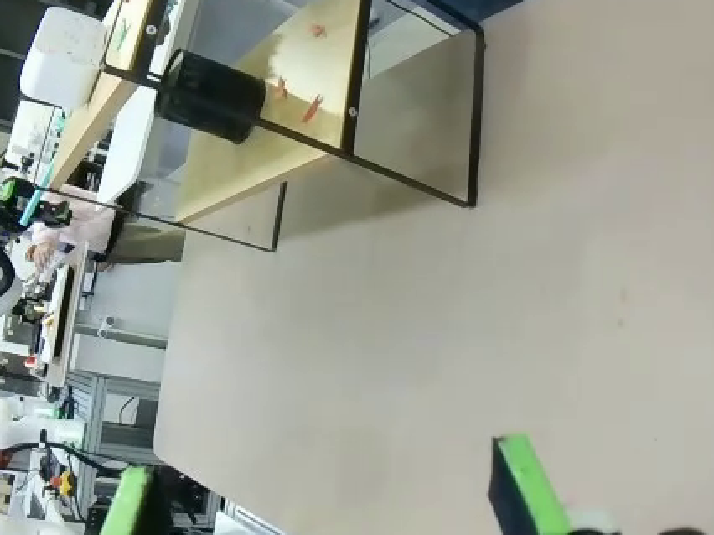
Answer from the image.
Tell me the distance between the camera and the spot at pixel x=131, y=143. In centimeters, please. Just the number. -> 199.3
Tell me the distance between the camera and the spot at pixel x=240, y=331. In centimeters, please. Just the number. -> 92.4
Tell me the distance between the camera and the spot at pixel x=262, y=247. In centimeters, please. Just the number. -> 92.8
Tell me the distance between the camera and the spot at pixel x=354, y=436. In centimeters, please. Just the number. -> 64.2
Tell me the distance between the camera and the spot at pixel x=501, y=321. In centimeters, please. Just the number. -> 51.6
